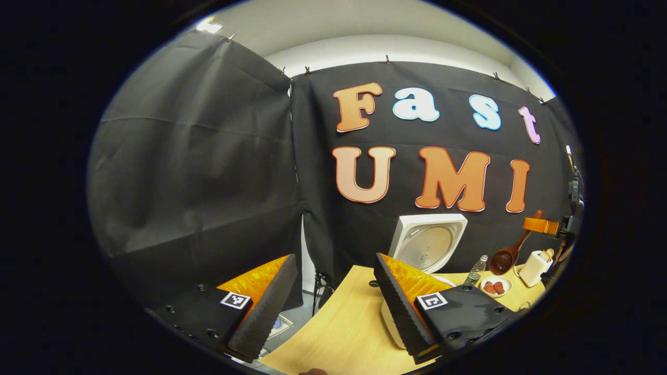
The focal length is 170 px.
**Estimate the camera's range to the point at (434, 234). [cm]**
Maybe 37.6 cm.

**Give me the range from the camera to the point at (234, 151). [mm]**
529 mm or so.

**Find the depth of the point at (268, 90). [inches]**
That's 27.1 in.

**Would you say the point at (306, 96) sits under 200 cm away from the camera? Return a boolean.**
true

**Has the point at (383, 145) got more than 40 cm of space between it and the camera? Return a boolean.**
true

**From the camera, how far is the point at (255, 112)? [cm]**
About 62.6 cm.

